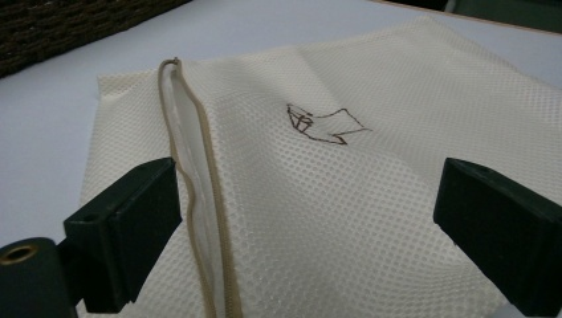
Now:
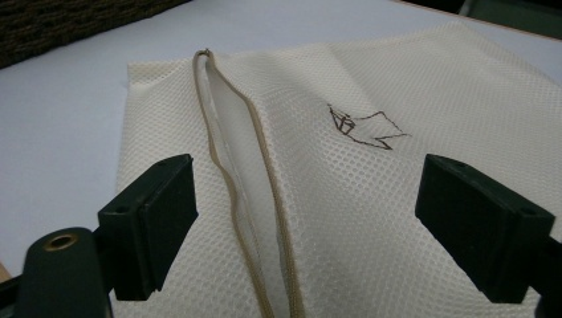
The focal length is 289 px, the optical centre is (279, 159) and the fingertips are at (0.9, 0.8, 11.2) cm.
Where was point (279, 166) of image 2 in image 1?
[223, 166]
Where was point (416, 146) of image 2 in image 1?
[374, 140]
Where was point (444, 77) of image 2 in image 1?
[410, 71]
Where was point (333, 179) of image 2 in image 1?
[286, 176]
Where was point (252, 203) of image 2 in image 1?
[207, 203]
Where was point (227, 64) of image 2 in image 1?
[192, 71]
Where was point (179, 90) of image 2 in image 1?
[145, 99]
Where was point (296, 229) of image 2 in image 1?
[235, 225]
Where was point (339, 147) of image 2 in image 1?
[294, 145]
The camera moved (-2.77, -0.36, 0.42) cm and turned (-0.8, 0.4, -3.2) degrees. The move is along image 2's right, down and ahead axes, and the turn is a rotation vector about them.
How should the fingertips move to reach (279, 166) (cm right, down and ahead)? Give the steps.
Match in image 1: (223, 166)
Lens distortion: small
Without the rotation = (223, 166) rotated by (0.8, -0.4, 3.2) degrees = (221, 159)
Disparity in x = 221 - 279 = -58 px
Pixels from centre = 221 - 279 = -58 px
Depth = (focal length * move right - pixels from centre * move ahead) / disparity = (289 * (-2.77) - (-58) * 0.42) / (-58) = (-800.53 - (-24.36)) / (-58) = -776.17 / (-58) = 13.4 cm
Right of the camera = (x - centre x) * depth / focal length = (279 - 279) * 13.4 / 289 = 0.0 cm
Down from the camera = (y - centre y) * depth / focal length = (166 - 159) * 13.4 / 289 = 0.3 cm
From the fingertips = (right, down, depth) - fingertips = (0.0, 0.3, 13.4) - (0.9, 0.8, 11.2) = (-0.9, -0.5, 2.2) cm
Between the fingers? no
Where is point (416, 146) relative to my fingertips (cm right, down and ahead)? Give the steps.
Match in image 1: (374, 140)
Lens distortion: small
Without the rotation = (374, 140) rotated by (0.8, -0.4, 3.2) degrees = (373, 141)
Disparity in x = 373 - 416 = -43 px
Pixels from centre = 373 - 279 = 94 px
Depth = (focal length * move right - pixels from centre * move ahead) / disparity = (289 * (-2.77) - 94 * 0.42) / (-43) = (-800.53 - 39.48) / (-43) = -840.01 / (-43) = 19.5 cm
Right of the camera = (x - centre x) * depth / focal length = (416 - 279) * 19.5 / 289 = 9.2 cm
Down from the camera = (y - centre y) * depth / focal length = (146 - 159) * 19.5 / 289 = -0.9 cm
From the fingertips = (right, down, depth) - fingertips = (9.2, -0.9, 19.5) - (0.9, 0.8, 11.2) = (8.3, -1.7, 8.3) cm
Between the fingers? no
